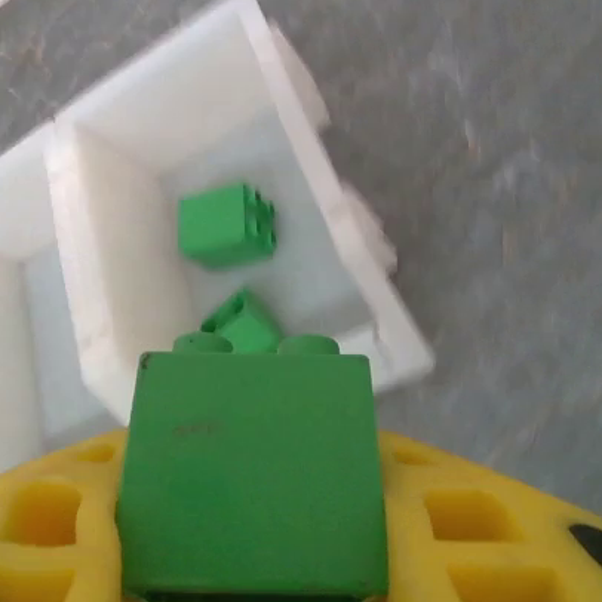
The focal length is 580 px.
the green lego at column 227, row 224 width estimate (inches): 1.9
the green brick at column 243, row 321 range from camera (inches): 10.4
